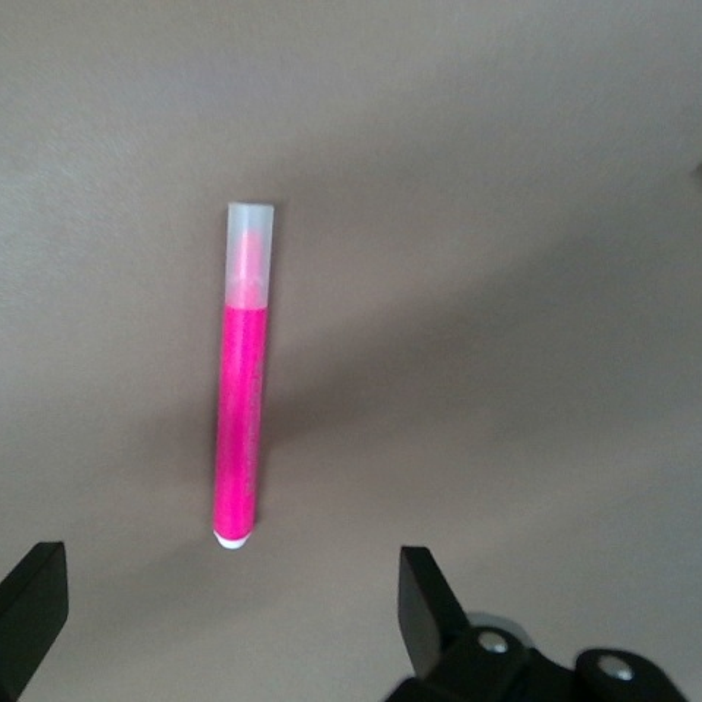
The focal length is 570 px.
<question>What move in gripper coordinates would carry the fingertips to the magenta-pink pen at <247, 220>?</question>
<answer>0.002 m to the right; 0.101 m up; 0.038 m forward</answer>
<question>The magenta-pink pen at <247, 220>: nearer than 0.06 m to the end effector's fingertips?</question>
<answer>no</answer>
